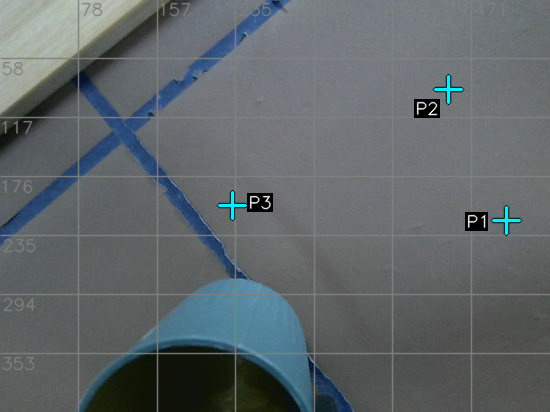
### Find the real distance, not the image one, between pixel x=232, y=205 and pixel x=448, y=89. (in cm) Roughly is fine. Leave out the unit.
15

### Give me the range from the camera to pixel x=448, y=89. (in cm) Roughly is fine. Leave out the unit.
24

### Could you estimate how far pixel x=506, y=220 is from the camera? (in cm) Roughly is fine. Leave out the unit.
24

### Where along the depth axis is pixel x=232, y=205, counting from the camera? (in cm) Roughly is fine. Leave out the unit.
25

